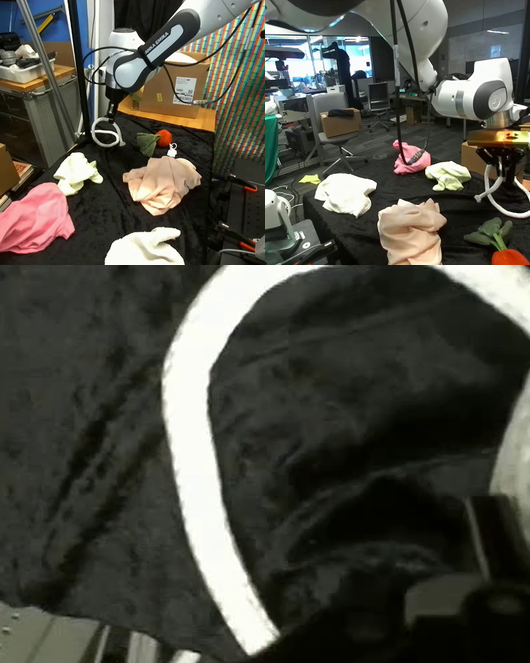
Input: Tell me the distance between the camera and point 87,335. I need it in cm. No need to be exact.
Output: 31 cm
Input: What distance separates point 86,442 from the camera, in cm? No need to be exact.
Output: 33 cm
Input: How far back from the lens is point 39,514, in cm? No need to be exact.
Output: 35 cm
Input: Am I right that point 402,272 is closer to the camera than point 303,514, or not?
Output: Yes
Input: distance camera point 456,480
I need it in cm. No need to be exact.
Output: 31 cm
Input: Please report the distance between the lens and point 344,560. I need it in cm. No need to be exact.
Output: 32 cm
